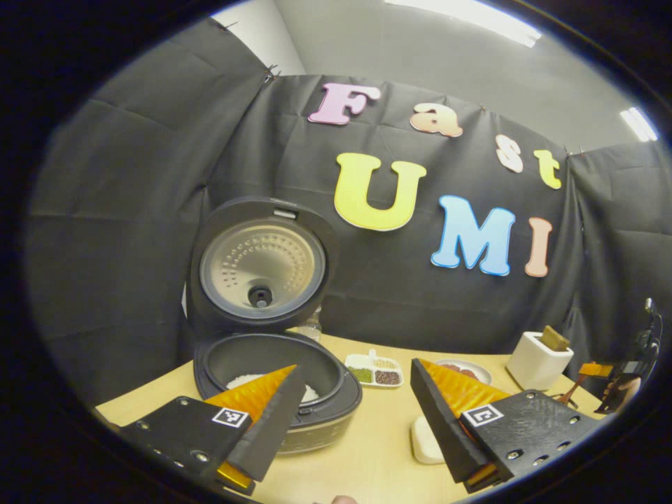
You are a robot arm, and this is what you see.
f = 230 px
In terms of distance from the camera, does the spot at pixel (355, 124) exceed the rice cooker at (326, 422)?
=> Yes
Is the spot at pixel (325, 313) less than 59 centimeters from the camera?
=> No
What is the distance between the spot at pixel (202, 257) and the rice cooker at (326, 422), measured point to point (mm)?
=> 308
